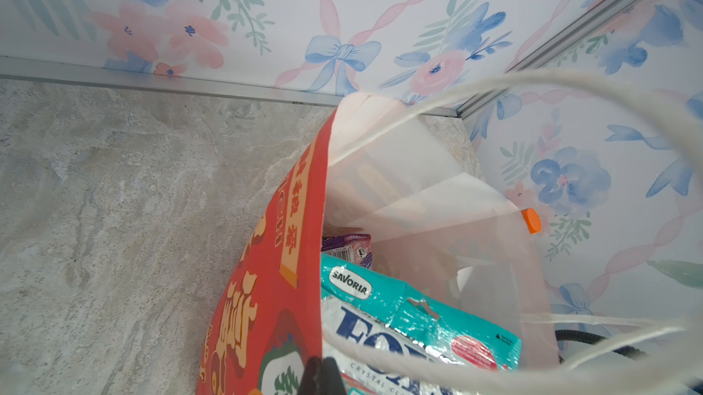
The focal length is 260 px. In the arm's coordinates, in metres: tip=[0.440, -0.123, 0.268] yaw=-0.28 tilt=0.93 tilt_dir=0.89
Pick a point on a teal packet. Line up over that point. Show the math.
Teal packet: pixel (376, 310)
Going straight down, the gripper lands at: (218, 343)
Offset right in the picture ~ 0.044 m
Offset up in the picture ~ 0.022 m
Picture right, in the arm's axes = (cos(yaw), sin(yaw)) = (cos(-0.28), sin(-0.28)) = (0.961, -0.276)
Picture up, in the arm's axes = (-sin(yaw), cos(yaw)) = (0.276, 0.961)
Move = offset right * picture right + offset up * picture up = 0.044 * (0.961, -0.276) + 0.022 * (0.276, 0.961) = (0.048, 0.009) m
Goal = tip + move = (0.440, -0.123) + (0.048, 0.009) = (0.488, -0.114) m
Length of the move = sqrt(0.048**2 + 0.009**2) = 0.049 m
Lined up before the move (within 0.02 m)? 0.049 >= 0.02, so no
